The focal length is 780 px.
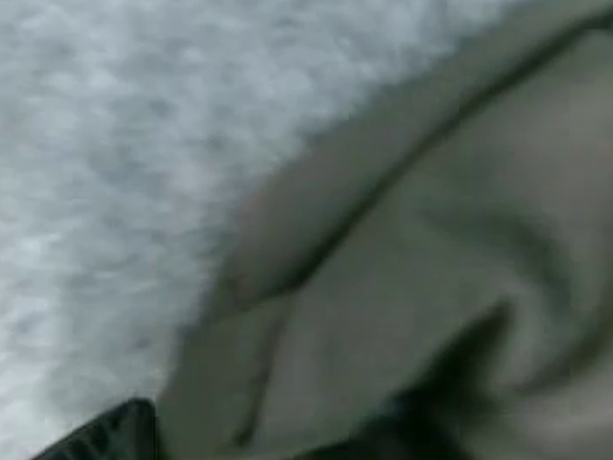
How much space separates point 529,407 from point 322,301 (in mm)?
35

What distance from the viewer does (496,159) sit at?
0.122 meters

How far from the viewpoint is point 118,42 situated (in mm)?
120

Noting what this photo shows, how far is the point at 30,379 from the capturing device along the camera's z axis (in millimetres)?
118

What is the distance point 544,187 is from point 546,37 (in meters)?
0.022

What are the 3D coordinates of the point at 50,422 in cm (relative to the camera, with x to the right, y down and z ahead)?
(-4.0, 3.0, 11.9)

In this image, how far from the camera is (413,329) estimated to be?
0.117 meters

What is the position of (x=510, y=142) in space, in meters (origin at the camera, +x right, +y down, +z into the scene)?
(0.030, -0.013, 0.122)

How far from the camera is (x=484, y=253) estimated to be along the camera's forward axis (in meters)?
0.120

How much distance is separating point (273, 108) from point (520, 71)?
0.122ft

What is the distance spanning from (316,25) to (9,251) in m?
0.059

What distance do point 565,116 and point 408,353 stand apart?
42mm

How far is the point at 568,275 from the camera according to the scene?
12.3 centimetres

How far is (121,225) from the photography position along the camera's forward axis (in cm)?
12.0

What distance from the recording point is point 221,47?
123 mm

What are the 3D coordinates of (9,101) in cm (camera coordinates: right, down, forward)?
(-4.5, -2.0, 11.7)

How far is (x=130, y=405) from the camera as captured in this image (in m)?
0.118
